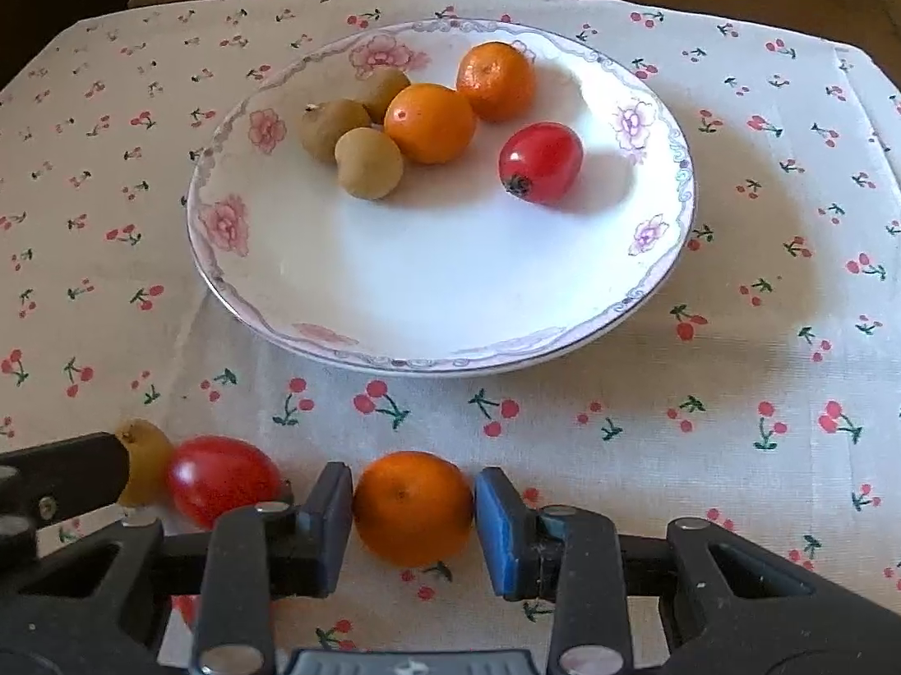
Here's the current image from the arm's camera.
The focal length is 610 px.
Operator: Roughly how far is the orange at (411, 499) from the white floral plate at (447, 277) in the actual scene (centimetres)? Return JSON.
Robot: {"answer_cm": 10.2}
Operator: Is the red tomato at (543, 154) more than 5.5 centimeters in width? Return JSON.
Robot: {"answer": false}
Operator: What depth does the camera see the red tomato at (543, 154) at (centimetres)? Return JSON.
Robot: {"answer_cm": 21.3}
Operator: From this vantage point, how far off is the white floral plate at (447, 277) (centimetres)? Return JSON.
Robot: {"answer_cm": 21.7}
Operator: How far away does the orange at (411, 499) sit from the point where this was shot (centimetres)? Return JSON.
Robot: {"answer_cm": 13.4}
